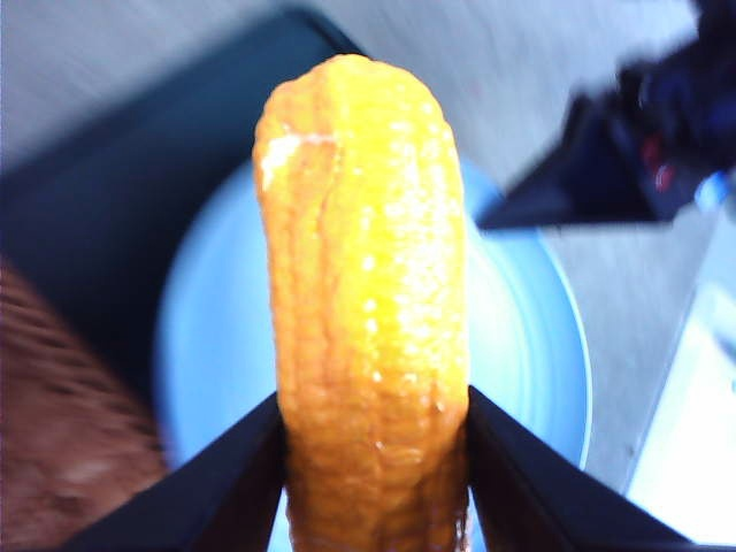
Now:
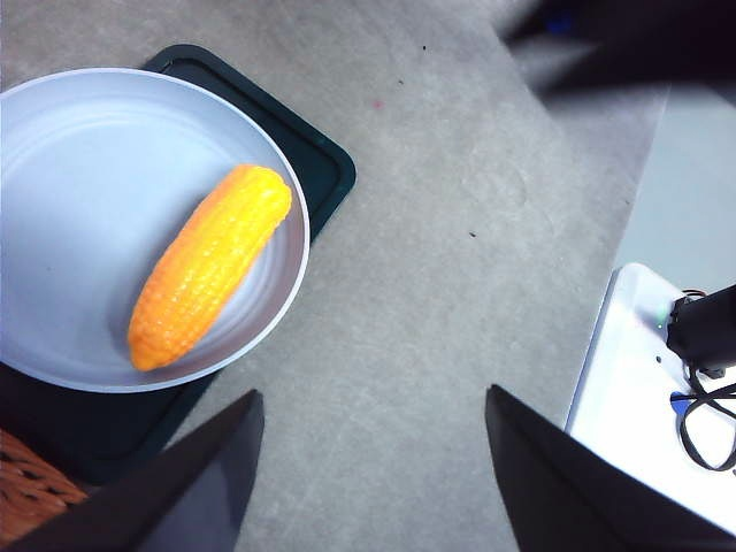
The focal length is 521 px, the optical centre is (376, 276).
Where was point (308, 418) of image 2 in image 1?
hidden
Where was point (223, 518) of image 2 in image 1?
on the gripper
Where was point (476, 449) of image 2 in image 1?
hidden
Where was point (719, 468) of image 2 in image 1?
out of view
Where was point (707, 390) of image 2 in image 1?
out of view
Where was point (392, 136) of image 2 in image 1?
[488, 121]
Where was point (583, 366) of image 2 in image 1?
[662, 386]
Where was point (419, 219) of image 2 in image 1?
hidden
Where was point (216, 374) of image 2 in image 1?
hidden
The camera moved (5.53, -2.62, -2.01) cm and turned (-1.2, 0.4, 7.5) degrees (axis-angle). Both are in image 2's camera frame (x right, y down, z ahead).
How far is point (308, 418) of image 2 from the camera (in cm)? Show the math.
Match in image 1: hidden, so can't triangulate
Estimated depth ≈ 32.6 cm
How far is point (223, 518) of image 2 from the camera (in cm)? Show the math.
Match in image 1: it moves with the camera, so can't triangulate
Estimated depth ≈ 9.8 cm
